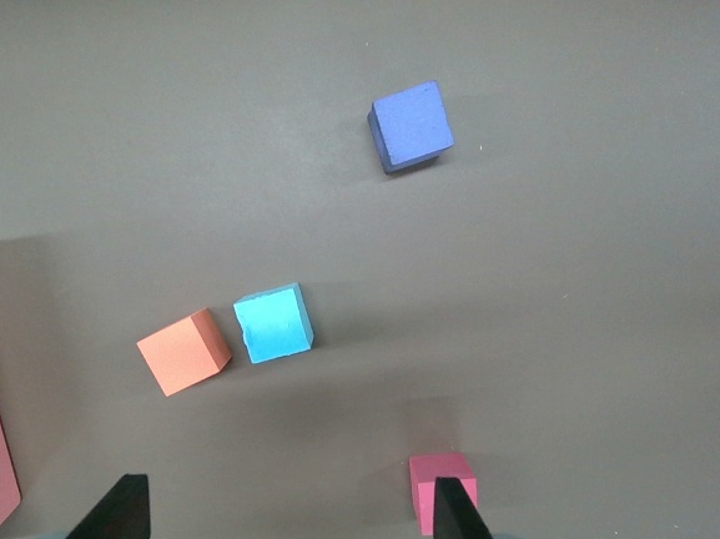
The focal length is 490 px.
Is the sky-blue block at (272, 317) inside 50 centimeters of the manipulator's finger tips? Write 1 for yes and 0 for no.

1

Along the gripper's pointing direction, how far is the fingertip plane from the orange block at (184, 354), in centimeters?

29.4 centimeters.

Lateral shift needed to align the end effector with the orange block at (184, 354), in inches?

Left by 4.9 inches.

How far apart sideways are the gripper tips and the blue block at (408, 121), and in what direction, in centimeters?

Right by 8.4 centimeters.

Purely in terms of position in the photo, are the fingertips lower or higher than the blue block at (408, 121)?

Lower.

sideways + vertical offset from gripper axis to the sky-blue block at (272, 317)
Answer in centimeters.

Left by 3.8 centimeters, then up by 2.5 centimeters.

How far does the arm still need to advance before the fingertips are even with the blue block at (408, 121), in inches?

10.9 inches.

